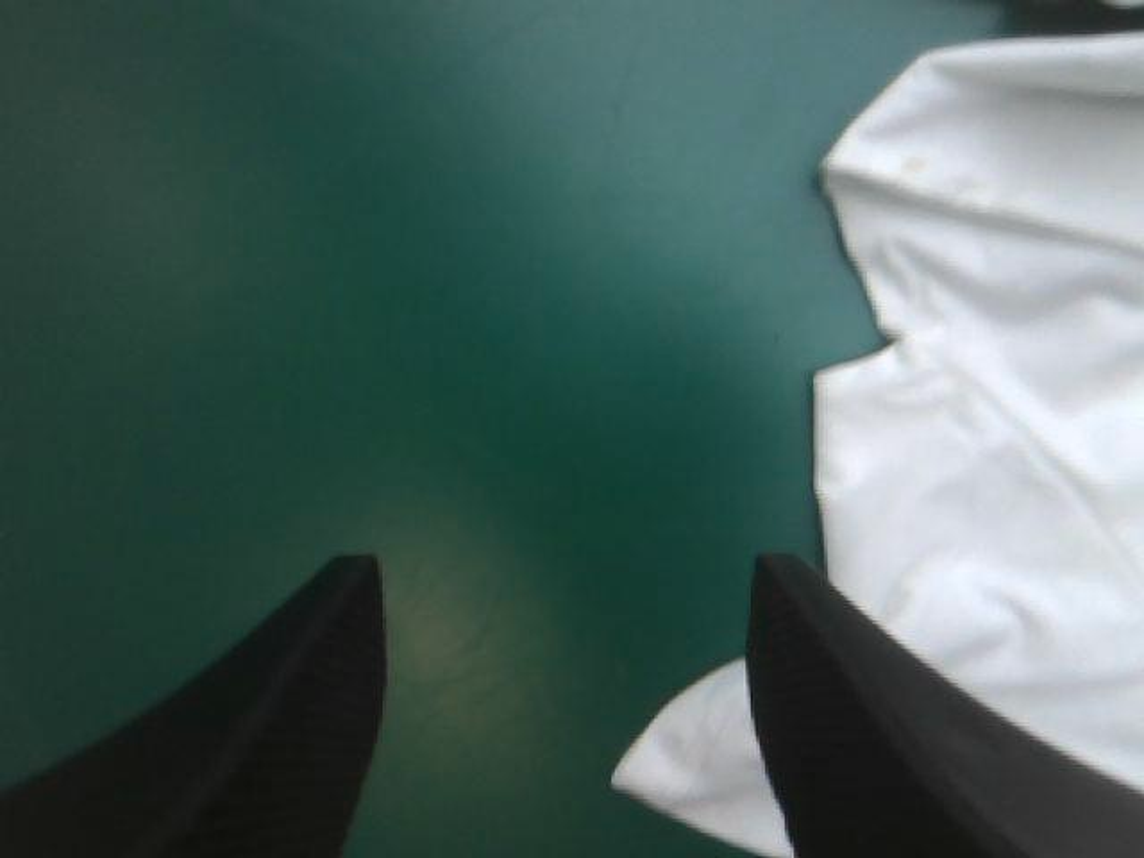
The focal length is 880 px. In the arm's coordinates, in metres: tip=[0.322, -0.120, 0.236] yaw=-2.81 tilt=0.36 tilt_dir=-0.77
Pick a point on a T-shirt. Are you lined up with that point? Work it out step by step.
T-shirt: at (984, 429)
Spot straight below the gripper: (653, 462)
Gap right in the picture ~ 0.095 m
Gap up in the picture ~ 0.009 m
Picture right, in the arm's axes = (cos(yaw), sin(yaw)) = (cos(-2.81), sin(-2.81)) = (-0.946, -0.326)
Picture up, in the arm's axes = (-sin(yaw), cos(yaw)) = (0.326, -0.946)
Move = gap right * picture right + gap up * picture up = 0.095 * (-0.946, -0.326) + 0.009 * (0.326, -0.946) = (-0.087, -0.039) m
Target = tip + move = (0.322, -0.120) + (-0.087, -0.039) = (0.235, -0.159) m
Length of the move = sqrt((-0.087)**2 + (-0.039)**2) = 0.095 m
Lined up (within 0.02 m)? 0.095 >= 0.02, so no
